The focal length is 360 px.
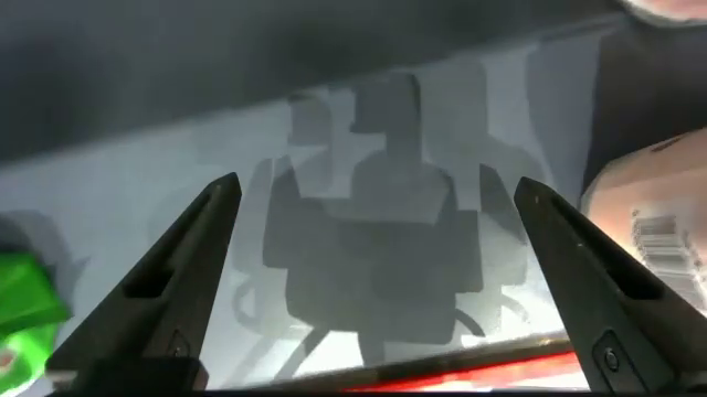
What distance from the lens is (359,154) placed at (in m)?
0.172

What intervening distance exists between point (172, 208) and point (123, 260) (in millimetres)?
35

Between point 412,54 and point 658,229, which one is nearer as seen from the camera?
point 658,229

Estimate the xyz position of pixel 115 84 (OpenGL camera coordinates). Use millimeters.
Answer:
(-127, 64, -191)

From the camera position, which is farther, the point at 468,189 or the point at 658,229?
the point at 468,189

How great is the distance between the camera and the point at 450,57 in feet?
0.570

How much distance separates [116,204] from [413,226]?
0.486ft

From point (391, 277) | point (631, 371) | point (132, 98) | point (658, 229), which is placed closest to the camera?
point (631, 371)

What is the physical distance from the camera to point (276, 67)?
0.599 ft

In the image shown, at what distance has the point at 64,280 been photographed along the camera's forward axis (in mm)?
180

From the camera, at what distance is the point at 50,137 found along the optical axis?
0.193m

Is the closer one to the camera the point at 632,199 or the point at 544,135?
the point at 632,199

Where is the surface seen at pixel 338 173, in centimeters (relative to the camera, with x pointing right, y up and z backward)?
(-0.8, 1.5, -17.2)

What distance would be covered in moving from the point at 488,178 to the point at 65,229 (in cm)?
21.0

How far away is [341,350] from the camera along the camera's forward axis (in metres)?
0.160

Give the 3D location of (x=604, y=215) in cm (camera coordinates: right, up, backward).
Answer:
(9.4, -0.4, -13.6)

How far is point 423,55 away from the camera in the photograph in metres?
0.175

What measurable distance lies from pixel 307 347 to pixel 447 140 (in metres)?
0.114

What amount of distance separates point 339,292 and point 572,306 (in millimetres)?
95

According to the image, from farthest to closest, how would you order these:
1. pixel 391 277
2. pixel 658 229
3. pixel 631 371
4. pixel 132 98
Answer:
pixel 132 98
pixel 391 277
pixel 658 229
pixel 631 371

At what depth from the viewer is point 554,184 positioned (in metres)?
0.161

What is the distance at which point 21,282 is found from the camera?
16.9 centimetres

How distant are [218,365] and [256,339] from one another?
0.070 ft
